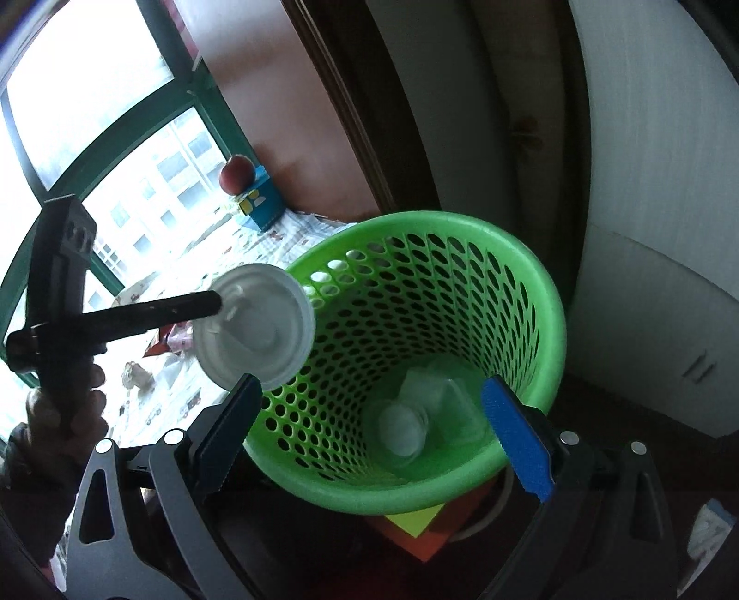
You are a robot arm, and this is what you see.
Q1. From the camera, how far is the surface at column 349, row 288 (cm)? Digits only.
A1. 33.2

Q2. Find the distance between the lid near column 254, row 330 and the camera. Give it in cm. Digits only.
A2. 19.7

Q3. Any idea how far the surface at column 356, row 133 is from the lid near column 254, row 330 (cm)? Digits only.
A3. 21.9

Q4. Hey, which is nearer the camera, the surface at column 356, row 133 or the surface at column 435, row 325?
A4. surface at column 356, row 133

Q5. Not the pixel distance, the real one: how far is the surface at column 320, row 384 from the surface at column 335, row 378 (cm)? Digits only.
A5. 3.3

